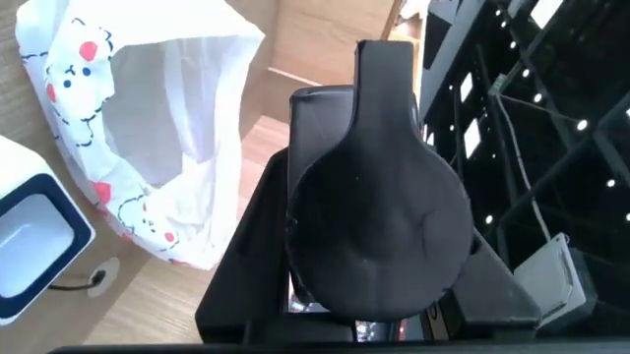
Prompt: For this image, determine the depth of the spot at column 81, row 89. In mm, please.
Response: 221 millimeters

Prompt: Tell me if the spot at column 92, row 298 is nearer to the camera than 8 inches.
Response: No

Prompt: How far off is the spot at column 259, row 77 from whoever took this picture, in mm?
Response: 784 millimeters

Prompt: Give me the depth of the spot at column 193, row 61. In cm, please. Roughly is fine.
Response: 41 centimeters

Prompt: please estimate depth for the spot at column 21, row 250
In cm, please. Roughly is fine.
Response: 24 centimeters

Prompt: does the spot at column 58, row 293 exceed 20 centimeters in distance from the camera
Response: Yes

